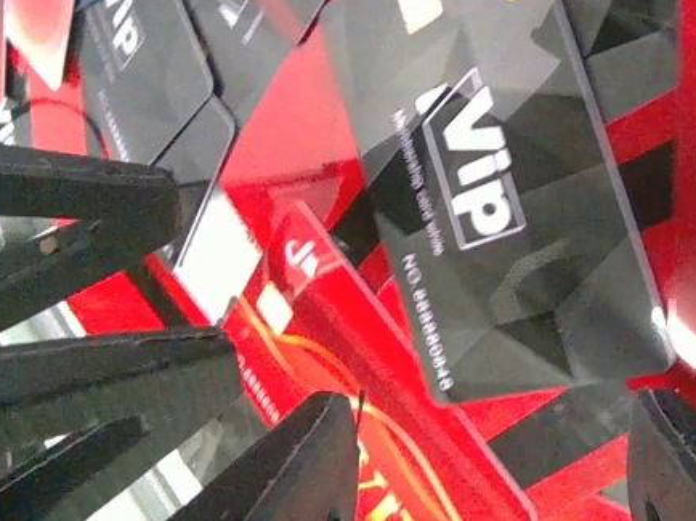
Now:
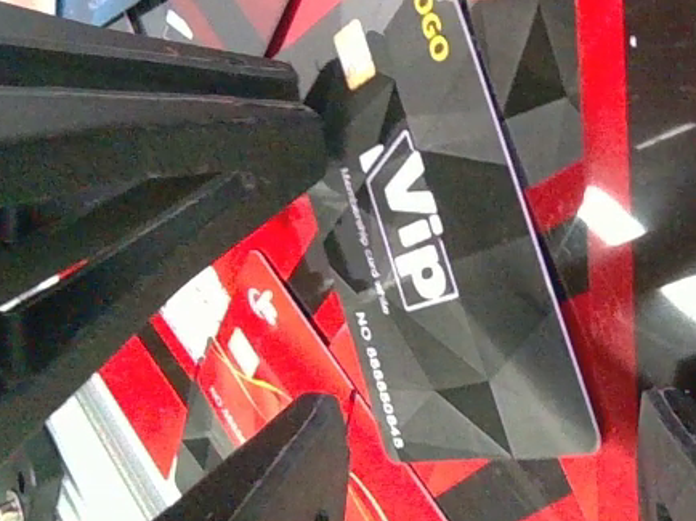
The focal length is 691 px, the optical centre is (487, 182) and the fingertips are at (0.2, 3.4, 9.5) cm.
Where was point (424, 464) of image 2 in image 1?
[475, 403]
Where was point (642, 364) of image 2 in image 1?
out of view
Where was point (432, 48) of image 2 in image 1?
out of view
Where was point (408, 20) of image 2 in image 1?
out of view
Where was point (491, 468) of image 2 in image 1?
[551, 399]
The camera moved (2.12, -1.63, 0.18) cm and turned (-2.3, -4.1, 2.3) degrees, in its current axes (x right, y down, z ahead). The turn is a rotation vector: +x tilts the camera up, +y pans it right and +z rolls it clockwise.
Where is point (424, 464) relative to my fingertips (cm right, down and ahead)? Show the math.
Match in image 1: (475, 403)
Lens distortion: small
Without the rotation = (475, 403) rotated by (2.3, 4.1, -2.3) degrees = (533, 372)
Parallax in x = 533 - 424 = 109 px
Pixels from centre = 533 - 487 = 46 px
Depth = (focal length * move right - pixels from centre * move ahead) / parallax = (691 * 2.12 - 46 * 0.18) / 109 = (1464.92 - 8.28) / 109 = 1456.64 / 109 = 13.4 cm
Right of the camera = (x - centre x) * depth / focal length = (424 - 487) * 13.4 / 691 = -1.2 cm
Down from the camera = (y - centre y) * depth / focal length = (464 - 182) * 13.4 / 691 = 5.5 cm
From the fingertips = (right, down, depth) - fingertips = (-1.2, 5.5, 13.4) - (0.2, 3.4, 9.5) = (-1.4, 2.1, 3.9) cm
Is that point where the fingertips would close? no
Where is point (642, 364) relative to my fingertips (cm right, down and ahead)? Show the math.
Match in image 1: out of view, so can't triangulate
Depth by eye: about 9.8 cm
Right of the camera = (x - centre x) * depth / focal length = (642 - 487) * 9.8 / 691 = 2.2 cm
Down from the camera = (y - centre y) * depth / focal length = (364 - 182) * 9.8 / 691 = 2.6 cm
From the fingertips = (right, down, depth) - fingertips = (2.2, 2.6, 9.8) - (0.2, 3.4, 9.5) = (2.0, -0.8, 0.3) cm
Is that point where the fingertips would close? maybe
